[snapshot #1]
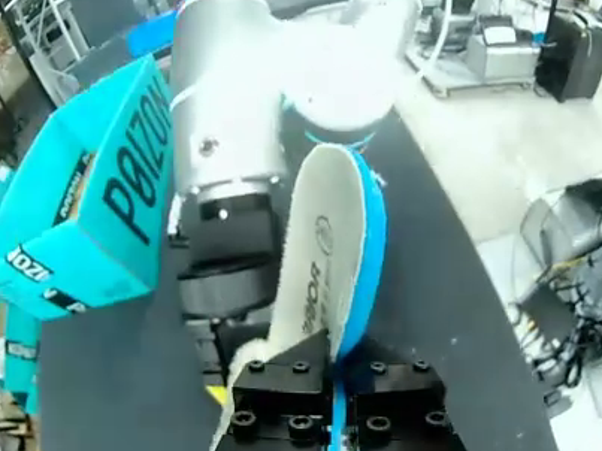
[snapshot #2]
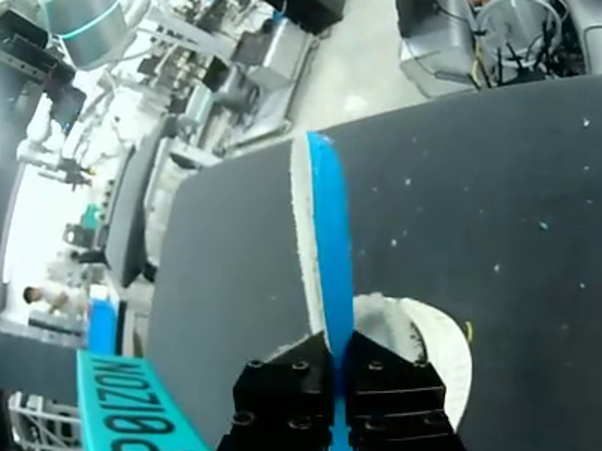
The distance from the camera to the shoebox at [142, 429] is thirty-one centimetres.
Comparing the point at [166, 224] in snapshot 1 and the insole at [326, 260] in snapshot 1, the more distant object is the point at [166, 224] in snapshot 1.
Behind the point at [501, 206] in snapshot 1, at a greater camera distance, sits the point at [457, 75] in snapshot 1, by forty-six centimetres.
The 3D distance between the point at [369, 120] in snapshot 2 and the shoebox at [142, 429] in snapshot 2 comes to forty-five centimetres.
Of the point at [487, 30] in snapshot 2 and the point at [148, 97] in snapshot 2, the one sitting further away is the point at [148, 97] in snapshot 2.
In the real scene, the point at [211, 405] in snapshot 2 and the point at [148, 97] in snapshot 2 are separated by three hundred ninety-two centimetres, point to point.
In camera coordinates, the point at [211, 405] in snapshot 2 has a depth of thirty-three centimetres.
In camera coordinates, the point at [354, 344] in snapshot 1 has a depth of ten centimetres.
